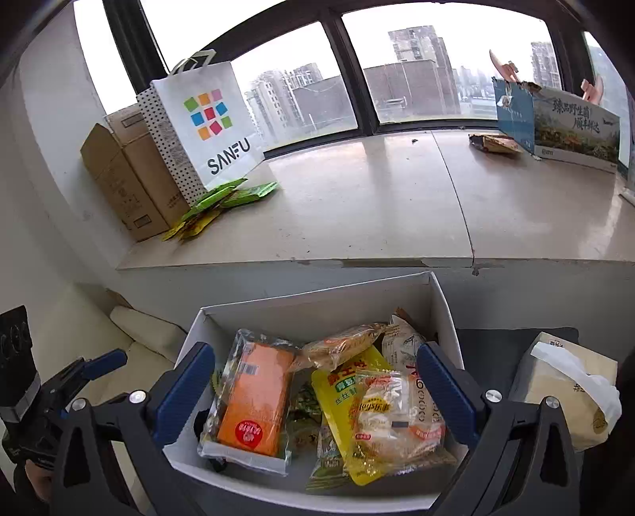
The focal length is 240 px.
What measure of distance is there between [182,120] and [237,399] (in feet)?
2.11

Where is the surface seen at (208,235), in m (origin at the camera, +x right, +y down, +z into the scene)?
(-0.207, -0.078, 0.449)

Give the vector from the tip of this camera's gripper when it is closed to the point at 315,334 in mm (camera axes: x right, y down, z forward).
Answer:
(2, 38, 167)

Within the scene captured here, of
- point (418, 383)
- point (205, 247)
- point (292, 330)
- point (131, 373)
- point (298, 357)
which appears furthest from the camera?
point (131, 373)

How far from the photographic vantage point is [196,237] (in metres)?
0.47

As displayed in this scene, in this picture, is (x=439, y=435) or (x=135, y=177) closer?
(x=439, y=435)

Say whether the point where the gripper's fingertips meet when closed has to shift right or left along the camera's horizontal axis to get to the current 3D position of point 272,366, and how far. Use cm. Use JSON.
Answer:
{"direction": "left", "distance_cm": 4.5}

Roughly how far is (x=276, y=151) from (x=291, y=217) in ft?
1.73

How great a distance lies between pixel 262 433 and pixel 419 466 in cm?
14.4

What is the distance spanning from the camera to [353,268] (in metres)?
0.27

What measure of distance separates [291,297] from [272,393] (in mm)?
105

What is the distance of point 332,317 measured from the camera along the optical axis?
10.71 inches

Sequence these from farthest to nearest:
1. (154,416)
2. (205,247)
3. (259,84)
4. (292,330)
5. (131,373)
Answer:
(131,373) → (259,84) → (205,247) → (292,330) → (154,416)

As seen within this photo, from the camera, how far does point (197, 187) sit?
0.58 metres

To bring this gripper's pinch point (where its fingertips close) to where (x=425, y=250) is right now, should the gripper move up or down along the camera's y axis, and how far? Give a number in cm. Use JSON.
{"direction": "up", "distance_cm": 6.1}

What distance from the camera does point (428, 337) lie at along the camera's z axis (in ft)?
0.84

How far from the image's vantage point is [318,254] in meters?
0.28

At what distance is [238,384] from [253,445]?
66mm

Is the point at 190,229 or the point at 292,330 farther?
the point at 190,229

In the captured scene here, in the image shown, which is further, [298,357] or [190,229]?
[190,229]

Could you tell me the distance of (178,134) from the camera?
18.62 inches

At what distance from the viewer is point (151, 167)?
501 mm

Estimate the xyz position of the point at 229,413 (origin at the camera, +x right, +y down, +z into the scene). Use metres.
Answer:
(-0.082, 0.137, 0.202)

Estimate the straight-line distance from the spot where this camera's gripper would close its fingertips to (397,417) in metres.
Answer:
0.10

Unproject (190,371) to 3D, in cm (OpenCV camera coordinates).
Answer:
(-5.0, 3.9, 8.5)

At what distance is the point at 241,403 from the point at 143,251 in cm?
58.1

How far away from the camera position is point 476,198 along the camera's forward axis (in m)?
0.26
